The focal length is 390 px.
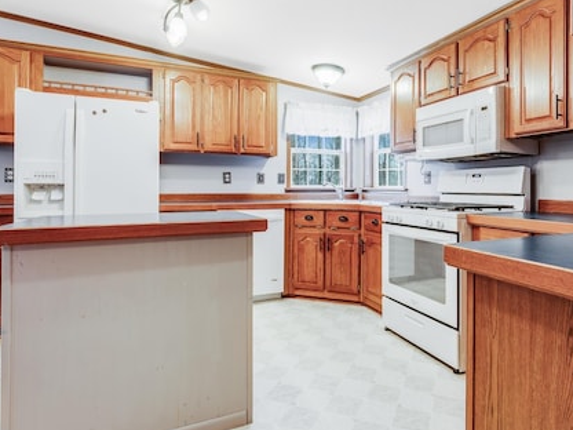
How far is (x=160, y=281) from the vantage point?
1.62m

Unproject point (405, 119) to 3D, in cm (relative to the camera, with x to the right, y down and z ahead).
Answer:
(100, -80, 310)

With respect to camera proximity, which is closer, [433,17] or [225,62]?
[433,17]

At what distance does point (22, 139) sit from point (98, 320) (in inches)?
74.4

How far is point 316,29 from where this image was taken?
9.48 ft

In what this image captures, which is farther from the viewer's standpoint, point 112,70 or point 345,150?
point 345,150

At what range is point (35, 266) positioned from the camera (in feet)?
4.89

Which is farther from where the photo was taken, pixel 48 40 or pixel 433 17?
pixel 48 40

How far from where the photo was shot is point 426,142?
2.76 m

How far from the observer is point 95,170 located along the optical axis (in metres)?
2.93

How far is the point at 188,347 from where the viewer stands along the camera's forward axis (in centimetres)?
166

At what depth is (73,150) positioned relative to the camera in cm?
289

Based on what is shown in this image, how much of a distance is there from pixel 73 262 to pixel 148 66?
2.50 meters

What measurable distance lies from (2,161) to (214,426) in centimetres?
291

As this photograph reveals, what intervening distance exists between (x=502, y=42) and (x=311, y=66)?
1818 millimetres

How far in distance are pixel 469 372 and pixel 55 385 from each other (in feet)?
4.61

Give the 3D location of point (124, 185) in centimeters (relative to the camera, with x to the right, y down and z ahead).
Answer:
(-114, -23, 301)

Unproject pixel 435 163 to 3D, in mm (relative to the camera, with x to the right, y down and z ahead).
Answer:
(1280, -442, 3144)

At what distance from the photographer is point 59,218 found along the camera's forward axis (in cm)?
175

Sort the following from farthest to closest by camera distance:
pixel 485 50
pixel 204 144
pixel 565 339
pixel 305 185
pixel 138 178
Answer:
pixel 305 185 > pixel 204 144 > pixel 138 178 > pixel 485 50 > pixel 565 339

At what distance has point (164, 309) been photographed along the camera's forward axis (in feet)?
5.34

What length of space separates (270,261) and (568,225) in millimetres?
2462

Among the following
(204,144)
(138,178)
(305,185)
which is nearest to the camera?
(138,178)
